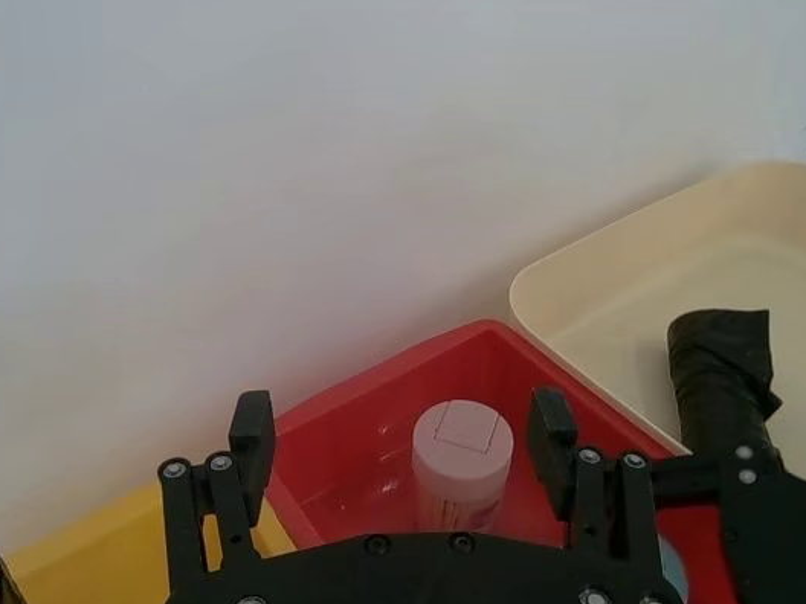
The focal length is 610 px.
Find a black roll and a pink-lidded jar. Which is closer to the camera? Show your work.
Black roll: at (722, 372), depth: about 38.5 cm
Pink-lidded jar: at (461, 438), depth: about 30.0 cm
Depths: 30.0 < 38.5
Closer to the camera: pink-lidded jar
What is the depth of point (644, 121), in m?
0.45
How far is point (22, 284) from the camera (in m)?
0.26
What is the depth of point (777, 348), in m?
0.46
